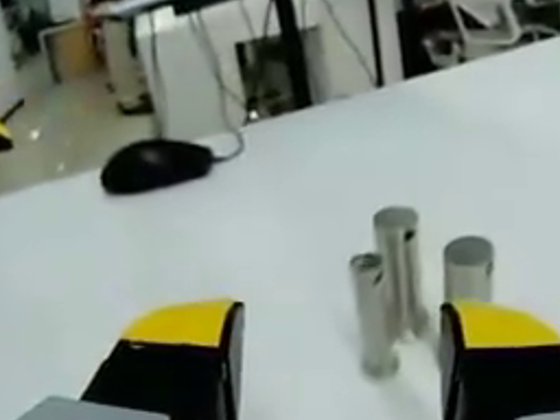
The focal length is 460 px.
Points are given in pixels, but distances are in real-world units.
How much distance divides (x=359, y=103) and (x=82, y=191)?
0.32 metres

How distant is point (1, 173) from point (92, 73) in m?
2.19

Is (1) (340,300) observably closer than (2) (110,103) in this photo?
Yes

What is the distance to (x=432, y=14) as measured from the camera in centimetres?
204.1

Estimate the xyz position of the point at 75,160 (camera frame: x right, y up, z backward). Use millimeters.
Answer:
(-1301, 255, -2748)

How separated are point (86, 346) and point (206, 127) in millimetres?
1880

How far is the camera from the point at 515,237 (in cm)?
25.5

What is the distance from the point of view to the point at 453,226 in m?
0.28

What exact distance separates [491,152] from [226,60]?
1.74 metres

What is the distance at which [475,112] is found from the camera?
432mm

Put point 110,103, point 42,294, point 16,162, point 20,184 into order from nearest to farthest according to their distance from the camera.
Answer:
point 42,294 < point 20,184 < point 16,162 < point 110,103

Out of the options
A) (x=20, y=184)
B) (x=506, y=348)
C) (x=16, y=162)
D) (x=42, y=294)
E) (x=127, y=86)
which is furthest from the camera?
(x=127, y=86)

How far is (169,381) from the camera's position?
0.08 m

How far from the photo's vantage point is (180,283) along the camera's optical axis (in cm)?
28.5

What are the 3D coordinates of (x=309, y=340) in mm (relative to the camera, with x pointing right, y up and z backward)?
(13, -65, -226)

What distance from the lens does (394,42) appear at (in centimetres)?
200.0

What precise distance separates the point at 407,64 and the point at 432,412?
2.20m

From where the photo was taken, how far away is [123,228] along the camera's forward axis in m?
0.36

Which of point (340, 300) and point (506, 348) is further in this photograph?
point (340, 300)

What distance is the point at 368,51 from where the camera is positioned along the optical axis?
1.95m

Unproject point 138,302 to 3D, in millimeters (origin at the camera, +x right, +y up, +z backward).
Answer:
(-85, -59, -271)

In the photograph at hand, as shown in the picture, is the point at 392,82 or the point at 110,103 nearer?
the point at 392,82
